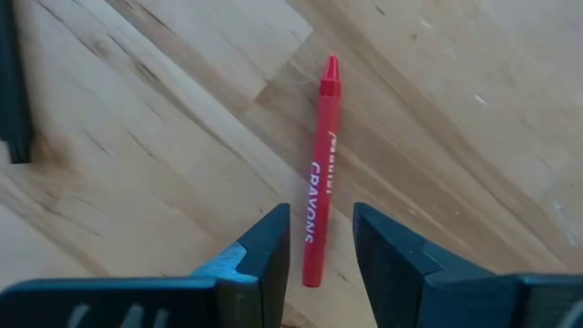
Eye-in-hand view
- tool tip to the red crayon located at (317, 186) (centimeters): 1.1
